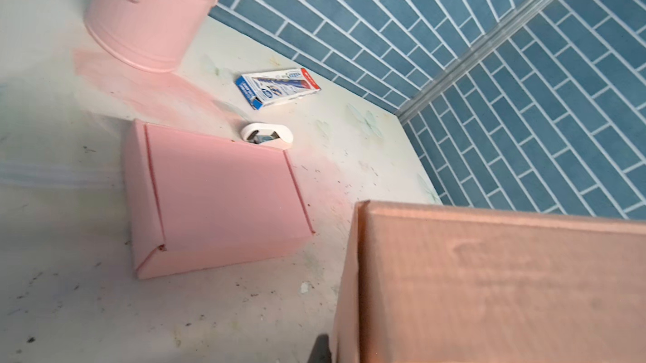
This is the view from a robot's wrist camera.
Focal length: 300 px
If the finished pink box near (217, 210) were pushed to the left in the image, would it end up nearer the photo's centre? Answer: no
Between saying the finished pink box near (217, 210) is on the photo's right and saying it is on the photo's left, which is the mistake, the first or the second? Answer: the first
